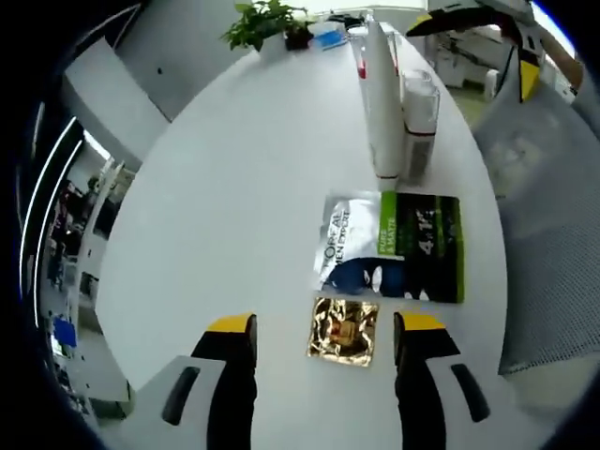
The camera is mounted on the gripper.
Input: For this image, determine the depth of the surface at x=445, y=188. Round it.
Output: 20 centimeters.
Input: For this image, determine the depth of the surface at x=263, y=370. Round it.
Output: 17 centimeters.
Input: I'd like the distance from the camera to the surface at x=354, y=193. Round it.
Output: 23 centimeters.
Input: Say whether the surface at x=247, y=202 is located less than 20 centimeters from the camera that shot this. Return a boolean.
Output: False
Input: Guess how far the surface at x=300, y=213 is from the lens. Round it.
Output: 24 centimeters.
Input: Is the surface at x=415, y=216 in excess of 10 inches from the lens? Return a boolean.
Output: False
